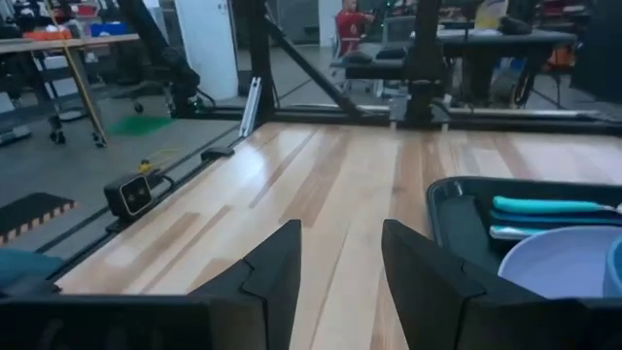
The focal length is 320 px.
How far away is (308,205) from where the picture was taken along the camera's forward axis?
0.433 meters

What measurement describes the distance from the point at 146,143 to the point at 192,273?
2.802m

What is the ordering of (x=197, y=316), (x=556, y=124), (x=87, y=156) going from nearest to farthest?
1. (x=197, y=316)
2. (x=556, y=124)
3. (x=87, y=156)

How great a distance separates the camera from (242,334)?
0.046 metres

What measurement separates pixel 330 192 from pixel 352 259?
0.146m

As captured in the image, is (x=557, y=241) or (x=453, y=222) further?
(x=453, y=222)

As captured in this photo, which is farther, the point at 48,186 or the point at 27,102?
the point at 27,102

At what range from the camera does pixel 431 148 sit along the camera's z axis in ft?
1.961

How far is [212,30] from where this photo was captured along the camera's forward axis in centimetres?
343.5

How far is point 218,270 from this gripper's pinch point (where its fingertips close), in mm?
254

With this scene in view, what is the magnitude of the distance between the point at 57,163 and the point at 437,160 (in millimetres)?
2890

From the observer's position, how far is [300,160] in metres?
0.572

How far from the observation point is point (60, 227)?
1620 mm

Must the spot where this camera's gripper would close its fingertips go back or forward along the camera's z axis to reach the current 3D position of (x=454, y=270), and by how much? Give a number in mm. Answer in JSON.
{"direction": "back", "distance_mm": 40}

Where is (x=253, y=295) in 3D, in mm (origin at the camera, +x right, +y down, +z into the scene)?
(-11, 22, 58)

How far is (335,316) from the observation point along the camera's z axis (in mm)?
270

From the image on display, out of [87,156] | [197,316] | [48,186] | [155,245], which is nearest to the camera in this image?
[197,316]

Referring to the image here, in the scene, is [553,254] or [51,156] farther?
[51,156]

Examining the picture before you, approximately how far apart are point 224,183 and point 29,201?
210.0 cm

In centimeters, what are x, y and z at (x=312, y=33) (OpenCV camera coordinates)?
(1.1, -177.4, 385.8)

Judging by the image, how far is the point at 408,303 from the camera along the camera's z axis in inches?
3.30

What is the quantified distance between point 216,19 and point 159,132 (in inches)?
55.39

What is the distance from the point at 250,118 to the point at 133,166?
77.35 inches

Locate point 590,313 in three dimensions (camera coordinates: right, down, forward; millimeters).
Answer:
(31, 15, 35)

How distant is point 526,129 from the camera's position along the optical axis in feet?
2.145

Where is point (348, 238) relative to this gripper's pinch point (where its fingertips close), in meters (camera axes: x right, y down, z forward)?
(0.032, 0.051, 0.256)

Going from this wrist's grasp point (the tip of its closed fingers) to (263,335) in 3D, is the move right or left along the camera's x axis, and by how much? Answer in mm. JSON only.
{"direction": "left", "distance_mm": 19}
